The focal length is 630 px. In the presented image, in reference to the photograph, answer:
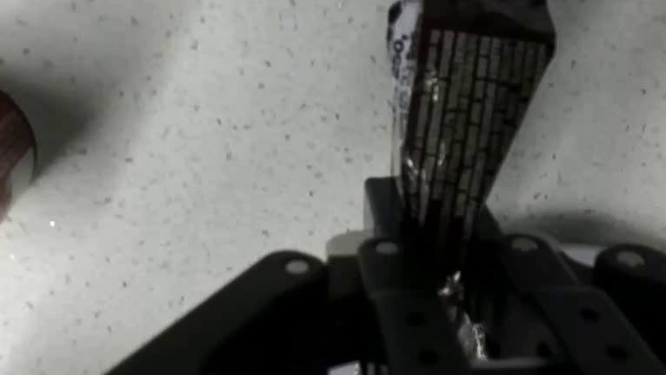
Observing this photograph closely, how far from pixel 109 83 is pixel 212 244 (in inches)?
2.98

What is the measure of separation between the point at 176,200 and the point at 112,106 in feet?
0.144

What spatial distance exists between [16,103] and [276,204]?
102 millimetres

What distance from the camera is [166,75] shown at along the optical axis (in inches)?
8.77

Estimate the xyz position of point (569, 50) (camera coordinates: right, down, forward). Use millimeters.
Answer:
(88, -51, 239)

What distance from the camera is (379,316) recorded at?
10.0cm

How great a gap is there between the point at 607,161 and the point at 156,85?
18.0 cm

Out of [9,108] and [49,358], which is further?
[49,358]

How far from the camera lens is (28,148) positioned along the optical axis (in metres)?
0.218

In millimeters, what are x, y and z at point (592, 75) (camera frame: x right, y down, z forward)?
(99, -43, 244)

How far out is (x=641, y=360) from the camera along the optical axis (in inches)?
3.51

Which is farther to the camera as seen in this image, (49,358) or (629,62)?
(49,358)

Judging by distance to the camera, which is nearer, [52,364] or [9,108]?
[9,108]

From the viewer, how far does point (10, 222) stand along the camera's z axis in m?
0.240

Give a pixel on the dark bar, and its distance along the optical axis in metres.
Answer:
(474, 106), 0.128 metres

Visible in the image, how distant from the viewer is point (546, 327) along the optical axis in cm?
9.9

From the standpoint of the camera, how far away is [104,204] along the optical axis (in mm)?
241

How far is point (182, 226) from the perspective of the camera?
0.821ft
